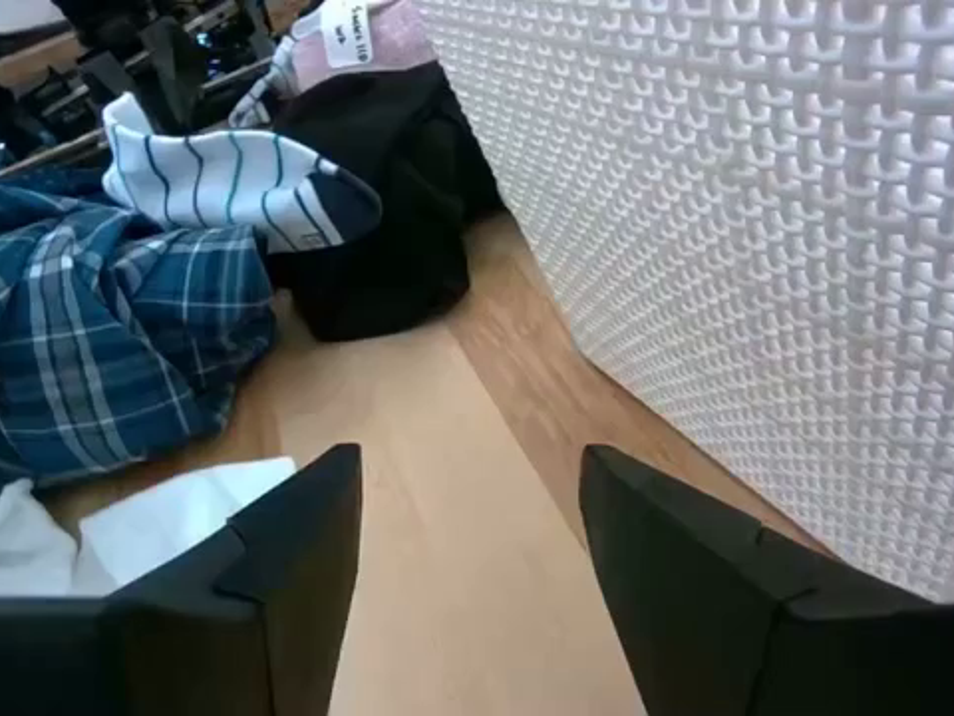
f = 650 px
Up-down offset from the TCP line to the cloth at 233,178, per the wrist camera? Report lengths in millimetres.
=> up 34 mm
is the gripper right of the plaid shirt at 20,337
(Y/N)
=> Y
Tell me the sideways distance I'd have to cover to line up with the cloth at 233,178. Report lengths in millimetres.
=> left 103 mm
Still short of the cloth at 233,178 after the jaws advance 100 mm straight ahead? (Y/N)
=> Y
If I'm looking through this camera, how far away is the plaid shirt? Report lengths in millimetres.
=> 252 mm
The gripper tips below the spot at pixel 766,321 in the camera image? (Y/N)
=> Y
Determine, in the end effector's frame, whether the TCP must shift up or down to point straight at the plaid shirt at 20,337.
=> down
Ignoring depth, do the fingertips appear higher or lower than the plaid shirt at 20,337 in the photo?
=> lower
